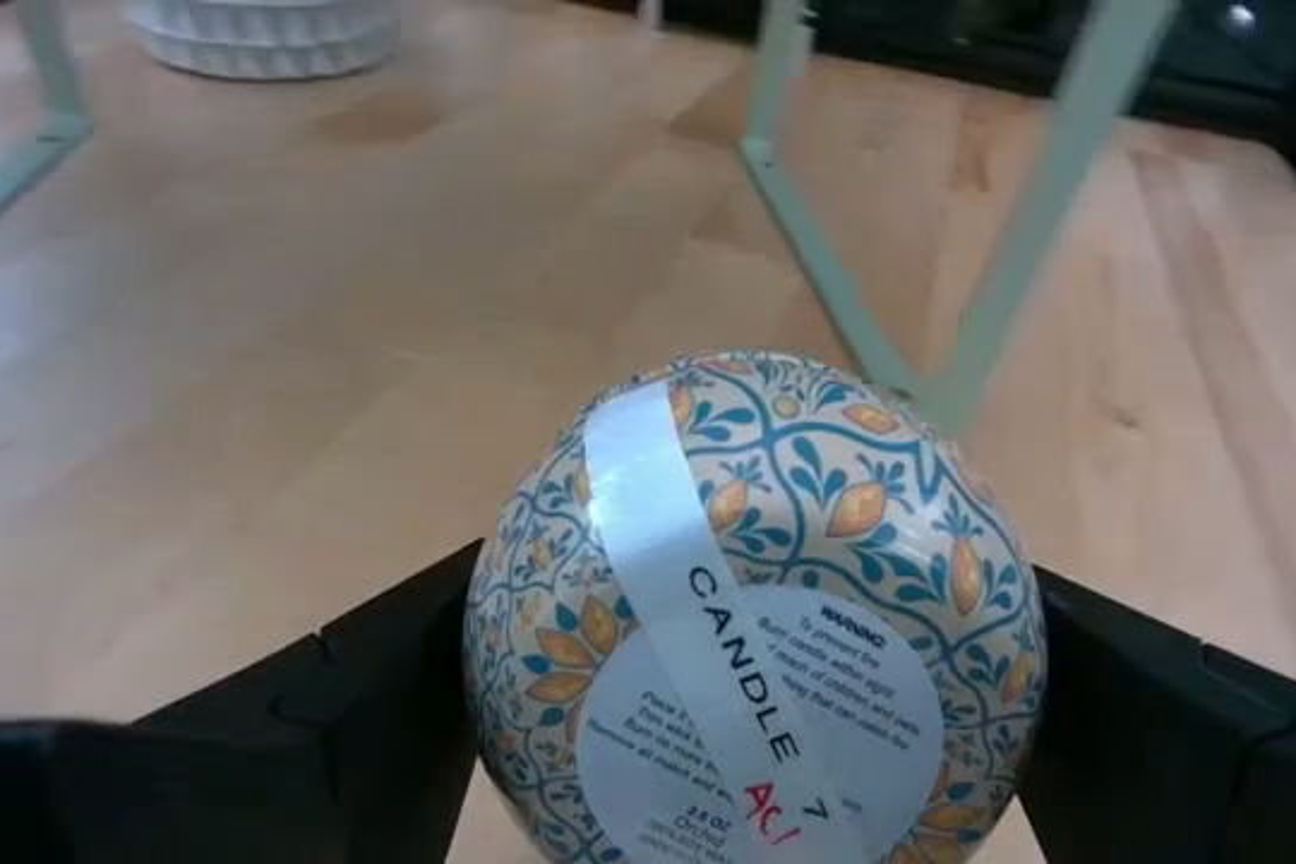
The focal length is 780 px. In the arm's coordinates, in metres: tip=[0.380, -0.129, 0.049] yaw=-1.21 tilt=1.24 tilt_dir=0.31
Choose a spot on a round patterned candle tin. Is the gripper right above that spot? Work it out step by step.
Round patterned candle tin: pixel (757, 598)
Where the gripper would land: (729, 575)
Offset right in the picture ~ -0.006 m, ignoring height (the point only appears right of the landing spot because of the viewpoint)
Offset up in the picture ~ -0.028 m
Picture right, in the arm's axes = (cos(yaw), sin(yaw)) = (cos(-1.21), sin(-1.21)) = (0.353, -0.936)
Picture up, in the arm's axes = (-sin(yaw), cos(yaw)) = (0.936, 0.353)
Move = offset right * picture right + offset up * picture up = -0.006 * (0.353, -0.936) + (-0.028) * (0.936, 0.353) = (-0.028, -0.004) m
New position = tip + move = (0.380, -0.129) + (-0.028, -0.004) = (0.352, -0.133) m
Length of the move = sqrt((-0.028)**2 + (-0.004)**2) = 0.028 m
Lined up (within 0.02 m)? 0.028 >= 0.02, so no
